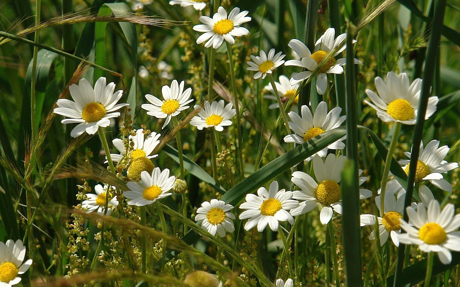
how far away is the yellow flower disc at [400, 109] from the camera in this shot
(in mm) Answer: 236 mm
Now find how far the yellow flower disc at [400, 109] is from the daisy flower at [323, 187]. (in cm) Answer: 4 cm
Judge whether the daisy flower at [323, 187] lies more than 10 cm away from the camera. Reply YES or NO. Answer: YES
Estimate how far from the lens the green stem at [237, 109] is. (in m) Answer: 0.30 m
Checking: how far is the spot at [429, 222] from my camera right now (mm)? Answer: 216 mm
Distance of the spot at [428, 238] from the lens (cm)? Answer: 21 cm
